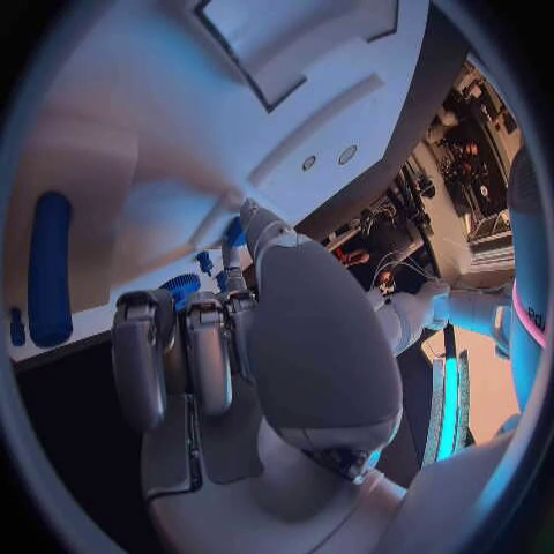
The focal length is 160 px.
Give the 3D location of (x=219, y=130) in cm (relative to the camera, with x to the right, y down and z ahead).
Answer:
(-2.6, -5.8, 6.1)

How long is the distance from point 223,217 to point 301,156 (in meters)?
0.07

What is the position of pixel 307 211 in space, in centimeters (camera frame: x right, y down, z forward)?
(5.1, -7.7, 21.6)

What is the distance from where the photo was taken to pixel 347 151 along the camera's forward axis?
12.0cm

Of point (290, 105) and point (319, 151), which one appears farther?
point (319, 151)

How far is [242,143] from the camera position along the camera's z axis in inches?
2.96

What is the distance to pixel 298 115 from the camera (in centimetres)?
7.4

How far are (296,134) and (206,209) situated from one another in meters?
0.07

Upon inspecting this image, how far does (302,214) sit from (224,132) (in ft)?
0.54

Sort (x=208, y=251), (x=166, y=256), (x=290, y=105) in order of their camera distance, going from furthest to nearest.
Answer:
1. (x=208, y=251)
2. (x=166, y=256)
3. (x=290, y=105)

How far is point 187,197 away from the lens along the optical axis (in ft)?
0.28

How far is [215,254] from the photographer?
17.5cm

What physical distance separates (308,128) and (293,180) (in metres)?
0.04

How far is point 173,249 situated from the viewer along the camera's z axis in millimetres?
118

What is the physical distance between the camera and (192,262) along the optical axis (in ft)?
0.52

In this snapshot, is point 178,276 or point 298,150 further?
point 178,276

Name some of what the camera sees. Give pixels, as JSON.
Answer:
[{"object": "cylinder", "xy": [49, 283]}]

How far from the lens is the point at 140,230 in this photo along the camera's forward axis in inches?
3.00
